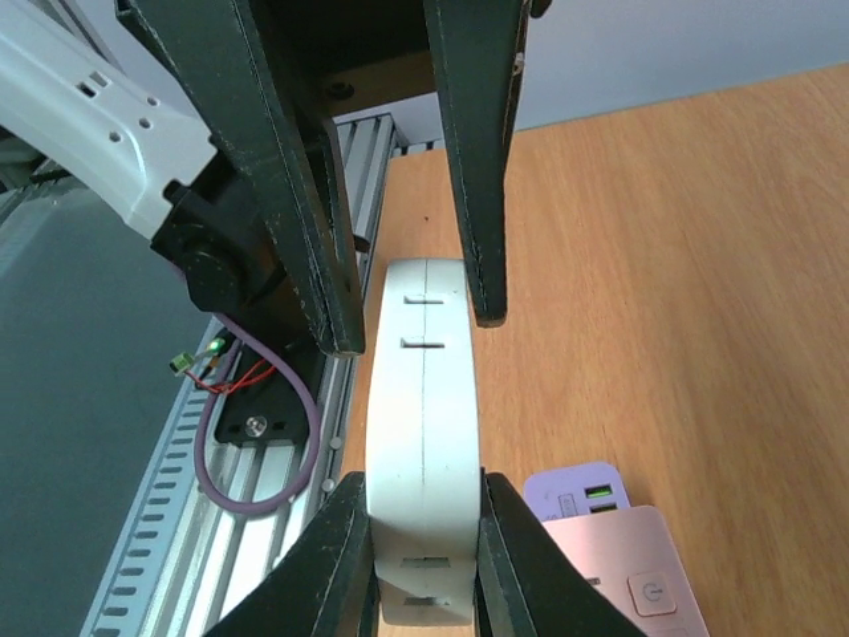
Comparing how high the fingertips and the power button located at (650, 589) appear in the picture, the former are higher.
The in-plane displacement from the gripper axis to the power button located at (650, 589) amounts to 74 mm to the right and 83 mm down.
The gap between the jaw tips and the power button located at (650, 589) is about 119 mm.
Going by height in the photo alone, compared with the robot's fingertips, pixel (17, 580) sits lower.
